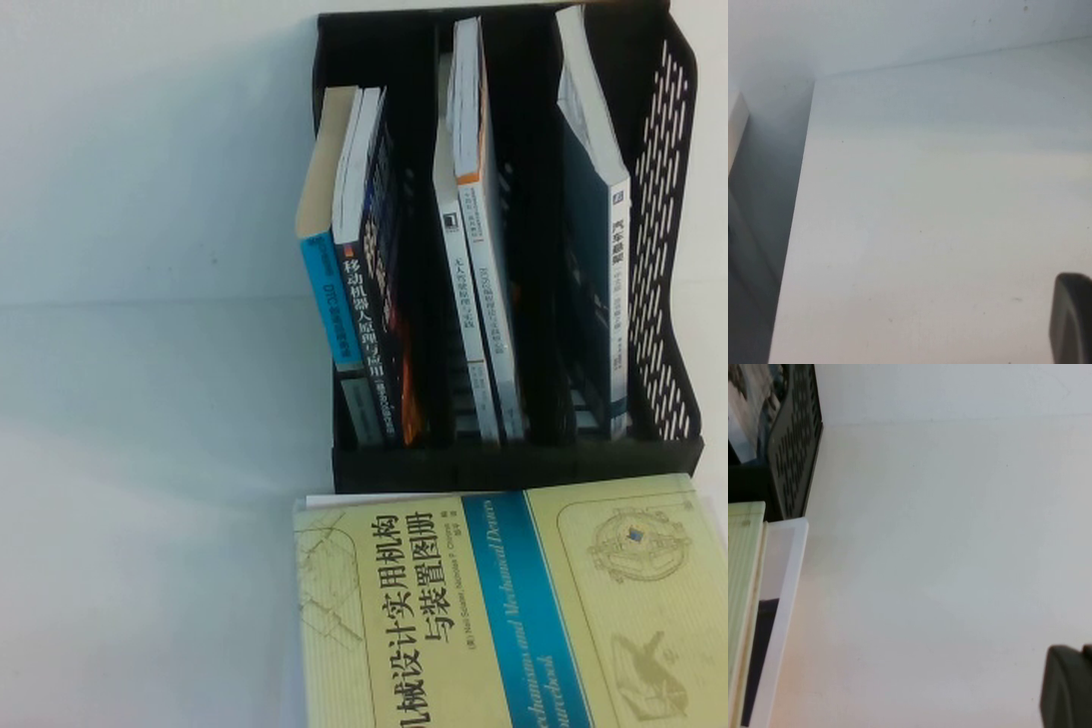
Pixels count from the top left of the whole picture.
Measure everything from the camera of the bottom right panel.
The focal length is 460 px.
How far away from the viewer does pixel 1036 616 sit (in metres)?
0.334

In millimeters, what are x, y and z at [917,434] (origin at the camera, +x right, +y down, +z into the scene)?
(9, -134, 556)

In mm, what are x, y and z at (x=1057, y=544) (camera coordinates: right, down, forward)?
(125, -1, 395)

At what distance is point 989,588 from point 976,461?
7.66 inches

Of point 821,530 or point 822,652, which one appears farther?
point 821,530

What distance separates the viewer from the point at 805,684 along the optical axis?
11.41 inches

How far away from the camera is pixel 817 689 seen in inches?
11.31

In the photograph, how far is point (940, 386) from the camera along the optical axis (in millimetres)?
558

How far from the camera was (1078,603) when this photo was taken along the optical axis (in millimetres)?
344

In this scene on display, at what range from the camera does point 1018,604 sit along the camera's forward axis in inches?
13.50

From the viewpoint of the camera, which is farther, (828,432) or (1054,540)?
(828,432)

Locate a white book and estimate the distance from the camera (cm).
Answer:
(779,614), 27.3 cm

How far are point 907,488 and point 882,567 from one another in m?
0.118

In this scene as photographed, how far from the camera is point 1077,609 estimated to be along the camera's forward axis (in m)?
0.340

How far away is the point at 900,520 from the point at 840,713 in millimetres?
197

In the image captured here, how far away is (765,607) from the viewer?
0.910ft

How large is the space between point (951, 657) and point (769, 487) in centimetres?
17.4

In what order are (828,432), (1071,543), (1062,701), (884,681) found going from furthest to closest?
1. (828,432)
2. (1071,543)
3. (884,681)
4. (1062,701)
